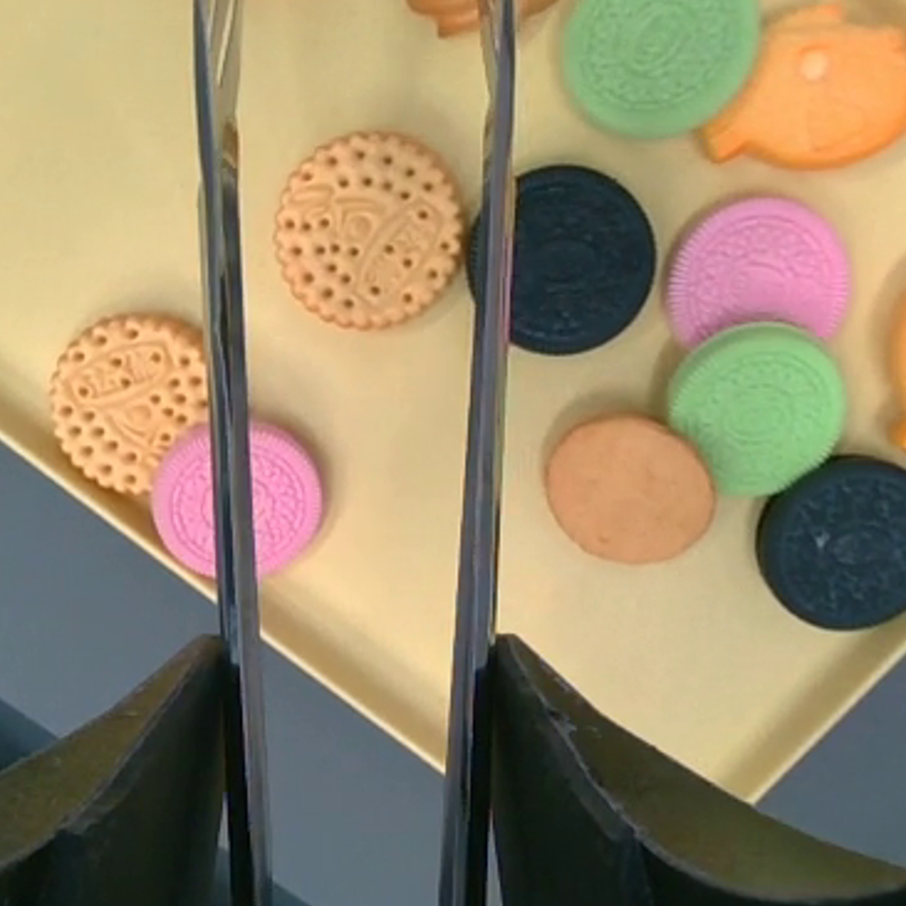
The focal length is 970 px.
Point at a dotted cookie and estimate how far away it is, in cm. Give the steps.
Location: (370, 231)
Endpoints: (368, 132), (368, 330)
Span in pixels = 330 − 132 = 198 px
Real span ≈ 4.8 cm
Distance from the camera = focal length × real span / span in pixels = 970 × 4.8 / 198 = 23.5 cm
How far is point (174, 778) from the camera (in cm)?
9.9
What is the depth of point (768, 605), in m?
0.27
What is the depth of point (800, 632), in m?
0.27
